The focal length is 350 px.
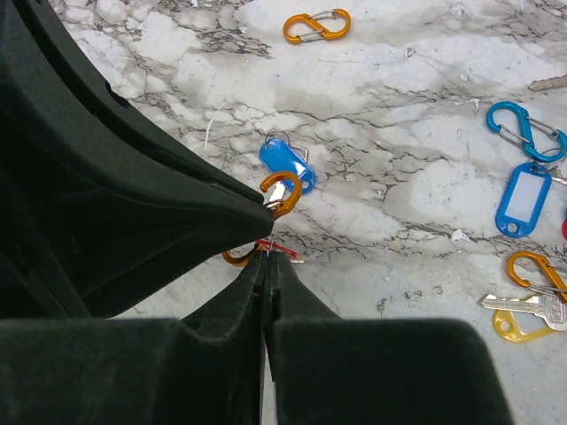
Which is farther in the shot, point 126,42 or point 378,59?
point 126,42

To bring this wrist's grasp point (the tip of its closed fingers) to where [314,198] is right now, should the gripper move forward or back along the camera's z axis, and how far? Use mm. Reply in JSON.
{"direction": "forward", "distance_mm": 95}

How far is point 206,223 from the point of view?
0.414 ft

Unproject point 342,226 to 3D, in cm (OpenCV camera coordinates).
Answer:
(3.9, 0.8, 23.7)

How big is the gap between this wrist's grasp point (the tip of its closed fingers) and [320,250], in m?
0.094

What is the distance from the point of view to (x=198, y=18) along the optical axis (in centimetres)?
29.1

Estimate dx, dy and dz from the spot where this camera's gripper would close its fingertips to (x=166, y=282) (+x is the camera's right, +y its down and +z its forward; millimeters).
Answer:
(-39, 8, -16)

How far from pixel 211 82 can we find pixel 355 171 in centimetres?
13.7

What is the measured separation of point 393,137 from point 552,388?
0.576ft

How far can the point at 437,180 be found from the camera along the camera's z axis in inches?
8.99

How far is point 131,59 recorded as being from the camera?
29.9 cm

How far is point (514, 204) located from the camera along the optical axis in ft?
0.701

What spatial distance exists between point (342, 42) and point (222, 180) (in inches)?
7.25

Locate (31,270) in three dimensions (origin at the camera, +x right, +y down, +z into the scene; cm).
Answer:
(-5.9, 1.3, 8.0)

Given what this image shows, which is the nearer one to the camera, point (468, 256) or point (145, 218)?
point (145, 218)

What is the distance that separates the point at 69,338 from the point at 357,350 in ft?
0.089

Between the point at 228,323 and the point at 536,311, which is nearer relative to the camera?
the point at 228,323

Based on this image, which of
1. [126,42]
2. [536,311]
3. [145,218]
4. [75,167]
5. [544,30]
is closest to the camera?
[75,167]

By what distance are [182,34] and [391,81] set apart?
0.585 ft

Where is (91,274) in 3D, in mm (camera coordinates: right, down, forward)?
(-59, 18, 105)

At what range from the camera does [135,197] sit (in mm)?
85

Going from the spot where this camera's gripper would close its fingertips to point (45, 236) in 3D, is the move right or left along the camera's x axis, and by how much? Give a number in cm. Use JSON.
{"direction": "left", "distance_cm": 4.7}

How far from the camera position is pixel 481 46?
23.6 centimetres

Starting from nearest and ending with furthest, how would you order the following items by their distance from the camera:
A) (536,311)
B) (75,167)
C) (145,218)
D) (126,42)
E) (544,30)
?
(75,167) < (145,218) < (536,311) < (544,30) < (126,42)

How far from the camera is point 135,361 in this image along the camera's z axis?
31 mm

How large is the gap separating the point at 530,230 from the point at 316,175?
13.7 cm

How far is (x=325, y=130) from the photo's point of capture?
0.251 metres
